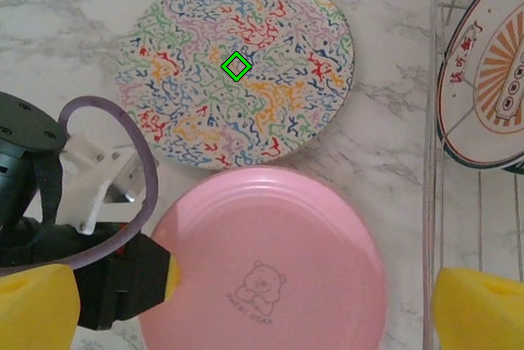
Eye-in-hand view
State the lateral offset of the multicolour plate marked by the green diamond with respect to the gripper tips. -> 0.021 metres left, more or less.
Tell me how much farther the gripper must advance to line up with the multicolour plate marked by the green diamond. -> The multicolour plate marked by the green diamond is 0.375 metres ahead.
